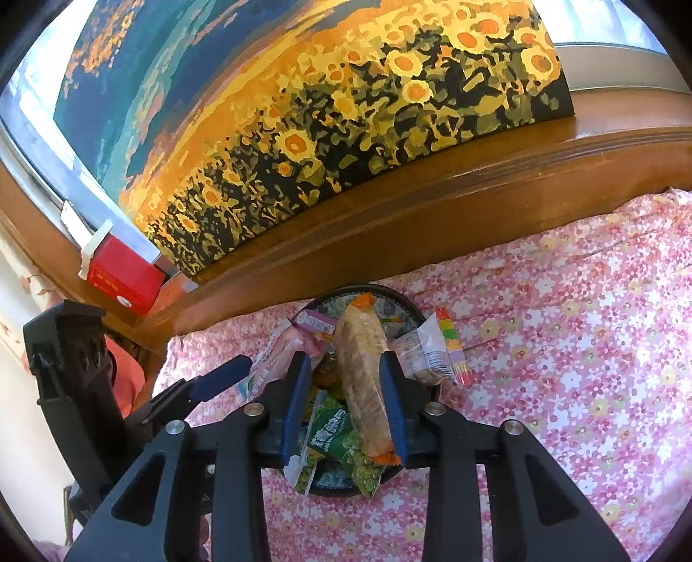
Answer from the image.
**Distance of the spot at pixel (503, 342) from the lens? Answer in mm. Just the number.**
148

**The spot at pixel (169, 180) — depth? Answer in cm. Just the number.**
22.4

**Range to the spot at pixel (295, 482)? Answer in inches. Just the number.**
6.0

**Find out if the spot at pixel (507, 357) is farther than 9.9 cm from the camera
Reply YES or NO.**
YES

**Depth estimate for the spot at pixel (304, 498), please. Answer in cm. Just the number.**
15.9

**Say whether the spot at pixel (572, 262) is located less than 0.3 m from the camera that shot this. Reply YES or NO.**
YES

